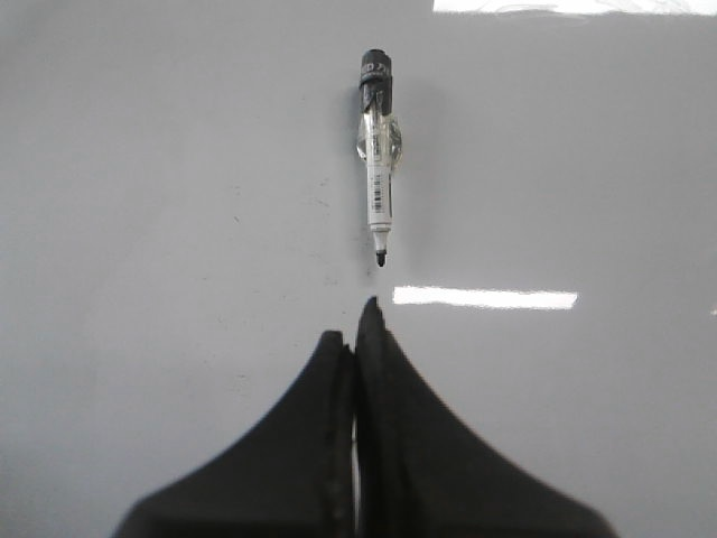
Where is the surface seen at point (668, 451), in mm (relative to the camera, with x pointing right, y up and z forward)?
(190, -127, 340)

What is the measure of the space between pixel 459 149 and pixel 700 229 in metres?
0.165

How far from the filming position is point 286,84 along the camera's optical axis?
0.375 m

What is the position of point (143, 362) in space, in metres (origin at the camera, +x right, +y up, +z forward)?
(-0.135, -0.074, 0.347)

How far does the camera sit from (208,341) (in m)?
0.349

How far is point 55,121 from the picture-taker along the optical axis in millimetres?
369

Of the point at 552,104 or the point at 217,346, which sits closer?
the point at 217,346

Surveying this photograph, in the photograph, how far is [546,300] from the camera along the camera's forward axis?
1.160 feet

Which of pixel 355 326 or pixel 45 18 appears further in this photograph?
pixel 45 18

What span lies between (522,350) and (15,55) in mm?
390

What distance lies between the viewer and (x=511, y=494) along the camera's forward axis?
0.202 ft

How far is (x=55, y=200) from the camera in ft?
1.186

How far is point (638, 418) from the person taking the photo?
1.125 feet

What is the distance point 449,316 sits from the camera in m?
0.351

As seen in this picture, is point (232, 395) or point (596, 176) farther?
point (596, 176)

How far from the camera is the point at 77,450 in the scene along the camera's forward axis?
0.340 m

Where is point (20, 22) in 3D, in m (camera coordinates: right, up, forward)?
(-0.232, 0.152, 0.379)

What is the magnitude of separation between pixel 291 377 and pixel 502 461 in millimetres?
287

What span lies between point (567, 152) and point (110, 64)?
31.4 centimetres

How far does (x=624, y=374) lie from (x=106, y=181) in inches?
13.96

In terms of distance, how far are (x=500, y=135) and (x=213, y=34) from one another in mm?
208
